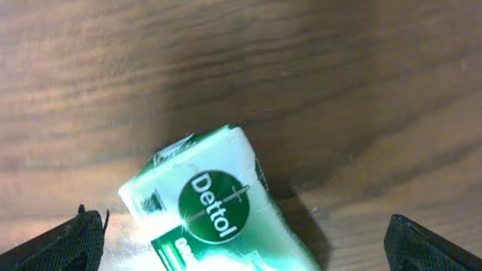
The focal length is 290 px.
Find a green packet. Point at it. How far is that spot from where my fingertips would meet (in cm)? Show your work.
Where the fingertips would meet: at (242, 236), depth ≈ 9.5 cm
Green packet: at (229, 247), depth ≈ 10.9 cm
Ahead = object depth - fingertip depth = 10.9 - 9.5 = 1.4 cm
Right of the fingertips ≈ -0.5 cm
Down from the fingertips ≈ 1.0 cm
Straight-line distance = sqrt(ahead^2 + right^2 + down^2) = sqrt(1.4^2 + (-0.5)^2 + 1.0^2) = 1.8 cm
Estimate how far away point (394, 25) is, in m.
0.139
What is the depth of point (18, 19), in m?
0.146
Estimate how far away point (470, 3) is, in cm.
13.8
